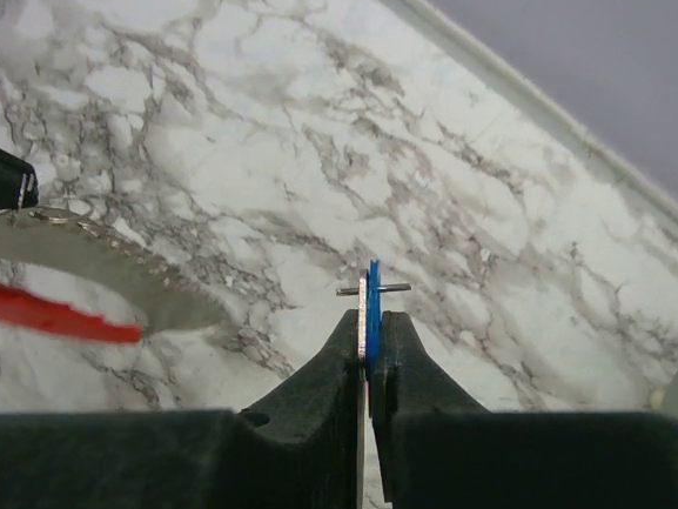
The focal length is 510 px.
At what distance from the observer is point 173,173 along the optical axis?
42.9 centimetres

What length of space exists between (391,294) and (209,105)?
228mm

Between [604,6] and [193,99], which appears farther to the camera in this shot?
[193,99]

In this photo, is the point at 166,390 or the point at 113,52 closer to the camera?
the point at 166,390

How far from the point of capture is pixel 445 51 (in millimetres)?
497

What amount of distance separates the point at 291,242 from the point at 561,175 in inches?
9.91

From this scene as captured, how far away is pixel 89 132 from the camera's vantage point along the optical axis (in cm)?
43.9

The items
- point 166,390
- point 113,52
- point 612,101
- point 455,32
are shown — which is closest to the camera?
point 166,390

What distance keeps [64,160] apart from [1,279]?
102 mm

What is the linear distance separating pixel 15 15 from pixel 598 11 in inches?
19.70

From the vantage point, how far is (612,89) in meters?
0.43

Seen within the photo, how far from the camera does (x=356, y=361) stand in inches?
4.24

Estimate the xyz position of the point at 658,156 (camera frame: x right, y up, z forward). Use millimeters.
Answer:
(298, 92, 442)

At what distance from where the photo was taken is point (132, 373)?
369 mm

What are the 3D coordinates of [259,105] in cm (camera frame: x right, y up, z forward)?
(-6.9, 13.1, 45.9)

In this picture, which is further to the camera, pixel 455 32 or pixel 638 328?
pixel 455 32

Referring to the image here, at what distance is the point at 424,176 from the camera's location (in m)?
0.44

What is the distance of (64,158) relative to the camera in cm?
43.0

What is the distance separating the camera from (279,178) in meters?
0.43

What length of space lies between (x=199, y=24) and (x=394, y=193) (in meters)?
0.24

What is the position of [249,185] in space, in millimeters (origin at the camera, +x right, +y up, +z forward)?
(-71, 57, 428)

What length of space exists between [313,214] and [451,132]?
152 mm

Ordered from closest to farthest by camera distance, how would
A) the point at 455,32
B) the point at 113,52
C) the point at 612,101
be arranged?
the point at 612,101 → the point at 113,52 → the point at 455,32
